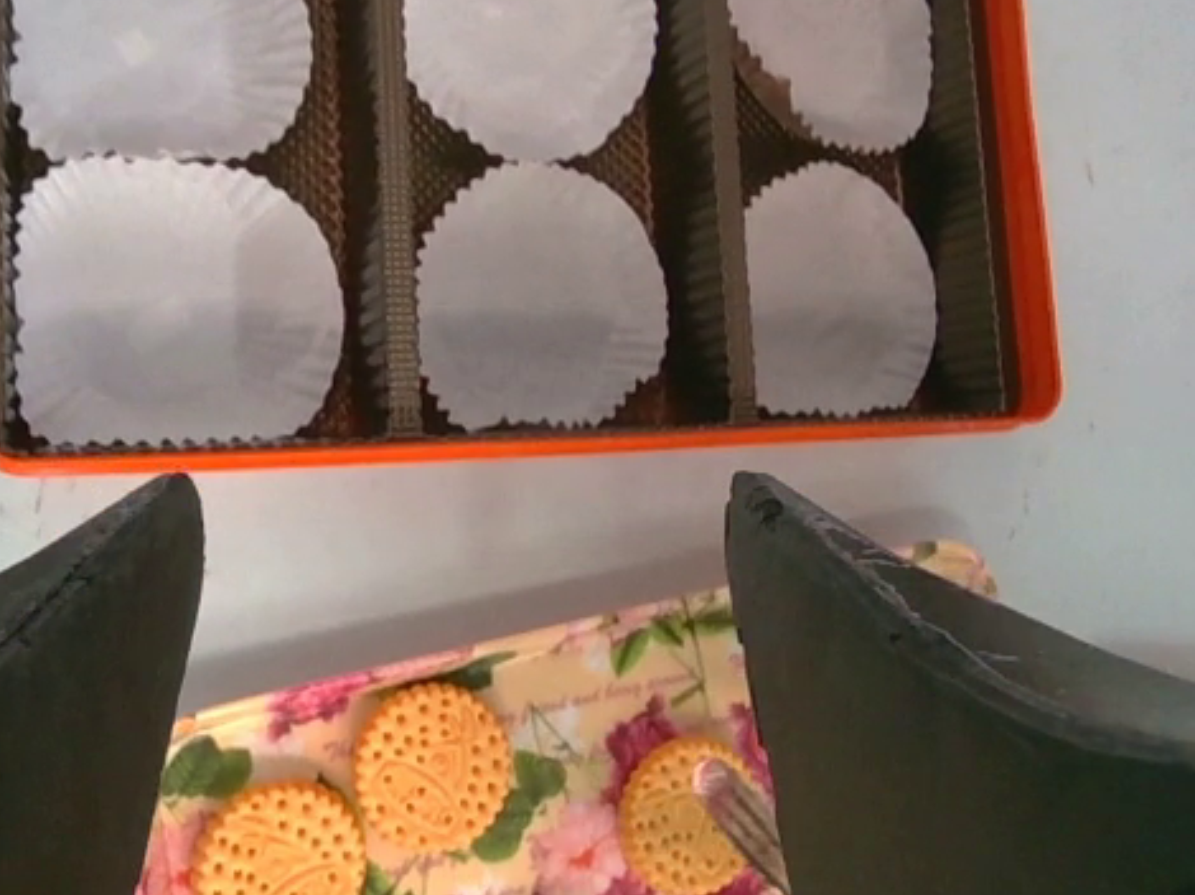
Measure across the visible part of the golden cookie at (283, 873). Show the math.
Actual size: about 4.6 cm
Endpoints: (194, 873), (362, 873)
Apparent size = 362 - 194 = 168 px
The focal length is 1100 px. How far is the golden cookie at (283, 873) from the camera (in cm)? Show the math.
Depth = focal length * actual size / apparent size = 1100 * 4.6 / 168 = 30.1 cm
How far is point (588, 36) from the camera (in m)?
0.357
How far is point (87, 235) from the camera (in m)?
0.297
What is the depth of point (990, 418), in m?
0.339
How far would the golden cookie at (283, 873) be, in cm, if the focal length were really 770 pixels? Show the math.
Depth = focal length * actual size / apparent size = 770 * 4.6 / 168 = 21.1 cm
